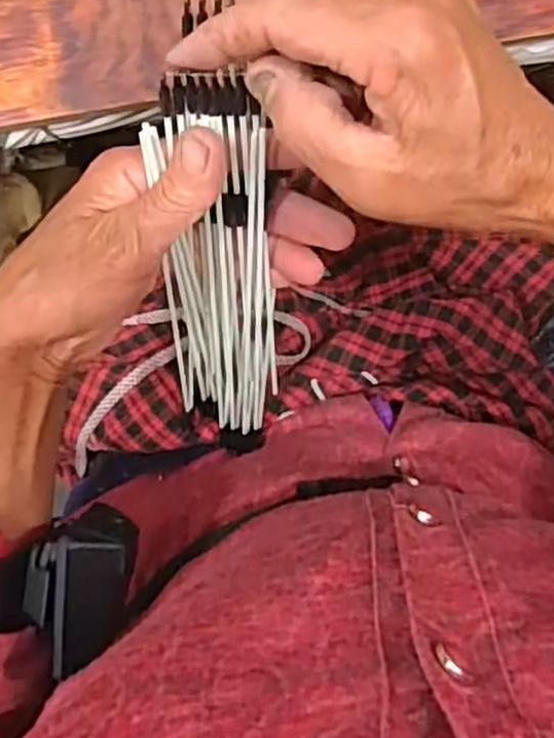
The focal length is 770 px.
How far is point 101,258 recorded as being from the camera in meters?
0.29

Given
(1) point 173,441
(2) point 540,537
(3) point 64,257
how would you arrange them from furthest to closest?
(1) point 173,441, (2) point 540,537, (3) point 64,257

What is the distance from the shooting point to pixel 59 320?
0.995ft

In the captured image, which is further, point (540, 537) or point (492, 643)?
point (540, 537)

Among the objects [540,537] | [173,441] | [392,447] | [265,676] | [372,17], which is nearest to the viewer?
[372,17]

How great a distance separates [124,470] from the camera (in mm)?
533

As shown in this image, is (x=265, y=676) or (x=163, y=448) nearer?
(x=265, y=676)

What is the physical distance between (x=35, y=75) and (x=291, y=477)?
25.2cm

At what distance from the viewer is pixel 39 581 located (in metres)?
0.36

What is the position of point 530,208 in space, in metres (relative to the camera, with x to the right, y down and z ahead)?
(0.086, -0.055, 0.254)

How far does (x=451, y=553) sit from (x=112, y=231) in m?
0.17

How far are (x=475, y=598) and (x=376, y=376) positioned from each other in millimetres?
268

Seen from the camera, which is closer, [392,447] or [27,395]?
[27,395]

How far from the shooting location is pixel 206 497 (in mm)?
453

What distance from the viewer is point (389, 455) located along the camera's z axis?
45.3 centimetres

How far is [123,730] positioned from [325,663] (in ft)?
0.19

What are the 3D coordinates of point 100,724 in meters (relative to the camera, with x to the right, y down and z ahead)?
(-0.048, 0.094, 0.232)

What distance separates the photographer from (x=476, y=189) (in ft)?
0.80

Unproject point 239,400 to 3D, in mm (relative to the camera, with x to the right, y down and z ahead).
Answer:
(-22, 16, 467)

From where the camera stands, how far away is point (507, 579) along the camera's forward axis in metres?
0.27

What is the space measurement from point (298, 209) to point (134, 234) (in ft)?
0.25

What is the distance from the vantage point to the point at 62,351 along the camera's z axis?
0.32 metres

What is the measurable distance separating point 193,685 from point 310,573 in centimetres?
5.8
